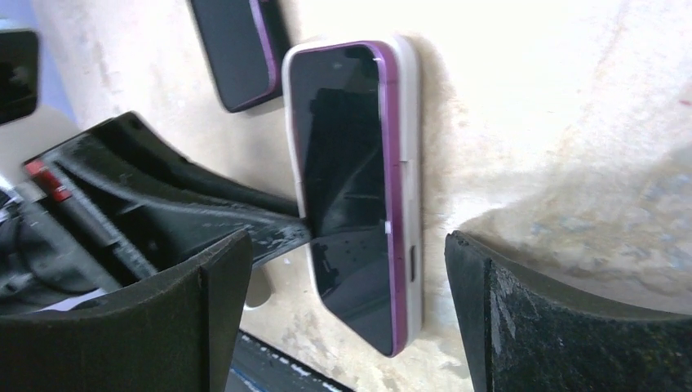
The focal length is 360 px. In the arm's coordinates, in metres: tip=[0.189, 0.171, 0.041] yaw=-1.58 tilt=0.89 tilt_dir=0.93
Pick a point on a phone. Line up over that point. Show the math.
Phone: at (352, 85)
Where the gripper would land: (368, 228)
Gap right in the image ~ -0.008 m
Gap up in the image ~ 0.060 m
Image right, in the arm's axes = (cos(yaw), sin(yaw)) = (cos(-1.58), sin(-1.58)) = (-0.009, -1.000)
Image up, in the arm's axes = (-sin(yaw), cos(yaw)) = (1.000, -0.009)
Move = gap right * image right + gap up * image up = -0.008 * (-0.009, -1.000) + 0.060 * (1.000, -0.009) = (0.060, 0.007) m
New position = tip + move = (0.189, 0.171) + (0.060, 0.007) = (0.249, 0.178) m
Distance to move = sqrt(0.060**2 + 0.007**2) = 0.060 m
Lined up before moving (within 0.02 m)? 0.060 >= 0.02, so no
